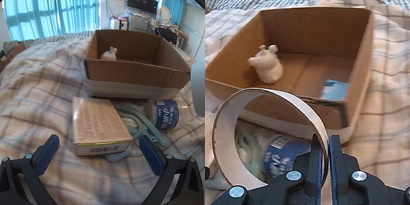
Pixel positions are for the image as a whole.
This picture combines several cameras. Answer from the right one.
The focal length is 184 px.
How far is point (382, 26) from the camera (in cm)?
39.6
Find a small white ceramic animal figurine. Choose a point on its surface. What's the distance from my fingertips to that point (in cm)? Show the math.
Where the fingertips would meet: at (326, 142), depth ≈ 12.9 cm
Small white ceramic animal figurine: at (265, 66), depth ≈ 30.9 cm
Forward = object depth - fingertip depth = 30.9 - 12.9 = 18.0 cm
Right of the fingertips ≈ -10.6 cm
Down from the fingertips ≈ -8.2 cm
Total distance = √(forward² + right² + down²) = √(18.0² + (-10.6)² + (-8.2)²) = 22.4 cm
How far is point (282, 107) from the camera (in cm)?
19.5
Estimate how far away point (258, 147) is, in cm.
24.0
